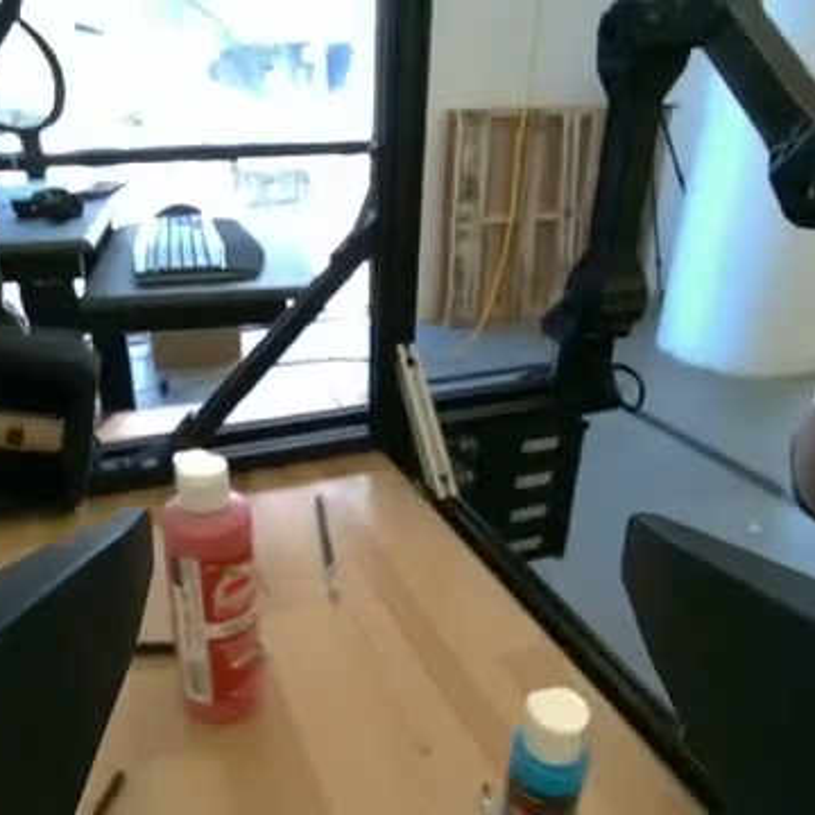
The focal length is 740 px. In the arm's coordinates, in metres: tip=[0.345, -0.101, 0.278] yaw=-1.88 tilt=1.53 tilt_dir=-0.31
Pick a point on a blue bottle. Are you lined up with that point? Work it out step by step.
Blue bottle: pixel (548, 743)
Going straight down, the gripper lands: below the picture
Error right in the picture ≈ 0.082 m
Error up in the picture ≈ 0.146 m
Picture right, in the arm's axes = (cos(yaw), sin(yaw)) = (cos(-1.88), sin(-1.88)) = (-0.304, -0.953)
Picture up, in the arm's axes = (-sin(yaw), cos(yaw)) = (0.953, -0.304)
Move = error right * picture right + error up * picture up = 0.082 * (-0.304, -0.953) + 0.146 * (0.953, -0.304) = (0.114, -0.123) m
New position = tip + move = (0.345, -0.101) + (0.114, -0.123) = (0.459, -0.224) m
Distance to move = sqrt(0.114^2 + (-0.123)^2) = 0.168 m
Lined up (within 0.02 m)? 0.168 >= 0.02, so no
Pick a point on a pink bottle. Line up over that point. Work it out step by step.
Pink bottle: pixel (207, 524)
Going straight down, the gripper lands: below the picture
Error right in the picture ≈ -0.076 m
Error up in the picture ≈ 0.244 m
Picture right, in the arm's axes = (cos(yaw), sin(yaw)) = (cos(-1.88), sin(-1.88)) = (-0.304, -0.953)
Picture up, in the arm's axes = (-sin(yaw), cos(yaw)) = (0.953, -0.304)
Move = error right * picture right + error up * picture up = -0.076 * (-0.304, -0.953) + 0.244 * (0.953, -0.304) = (0.256, -0.002) m
New position = tip + move = (0.345, -0.101) + (0.256, -0.002) = (0.601, -0.103) m
Distance to move = sqrt(0.256^2 + (-0.002)^2) = 0.256 m
Lined up before moving (within 0.02 m)? 0.256 >= 0.02, so no
